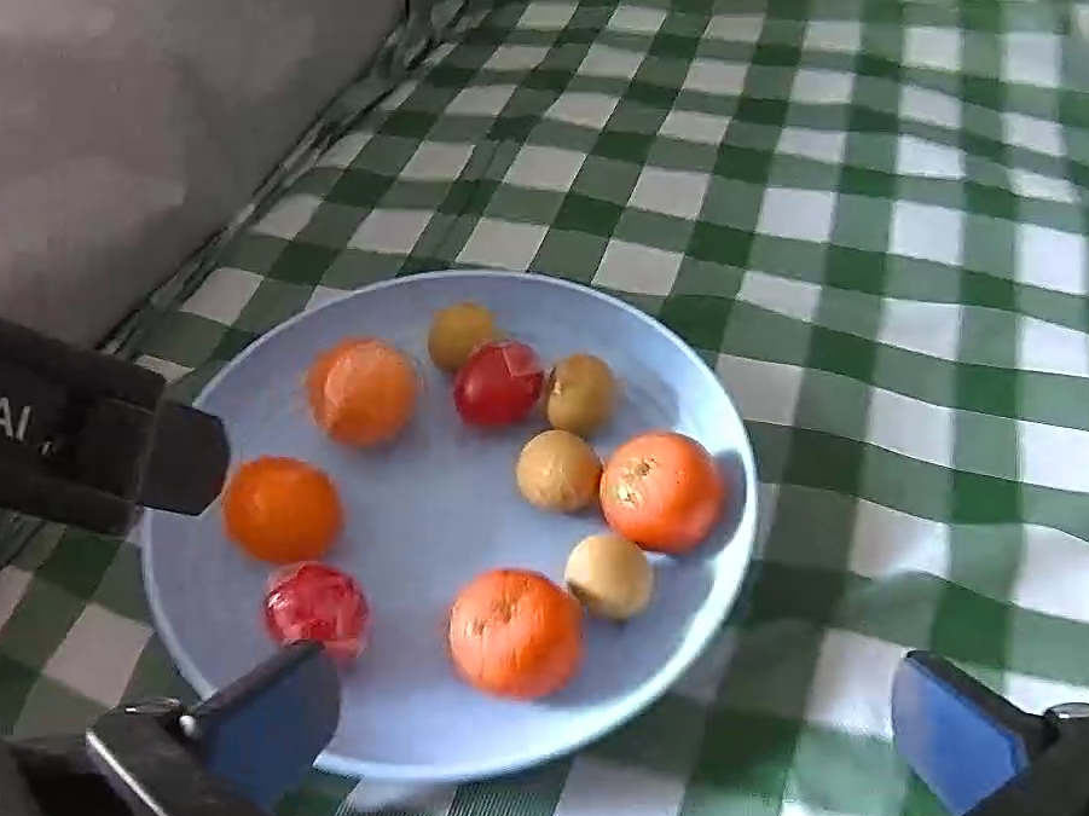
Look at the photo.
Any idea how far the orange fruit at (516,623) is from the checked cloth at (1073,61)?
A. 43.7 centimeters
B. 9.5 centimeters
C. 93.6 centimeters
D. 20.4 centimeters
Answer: A.
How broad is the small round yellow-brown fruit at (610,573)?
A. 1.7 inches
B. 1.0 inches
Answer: B.
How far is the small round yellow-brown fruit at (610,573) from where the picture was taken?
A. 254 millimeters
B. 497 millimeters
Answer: A.
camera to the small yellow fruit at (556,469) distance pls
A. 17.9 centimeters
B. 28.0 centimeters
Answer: B.
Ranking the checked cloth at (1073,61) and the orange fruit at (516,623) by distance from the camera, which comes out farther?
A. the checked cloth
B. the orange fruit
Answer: A.
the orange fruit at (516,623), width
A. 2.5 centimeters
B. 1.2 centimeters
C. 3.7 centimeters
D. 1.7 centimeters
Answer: C.
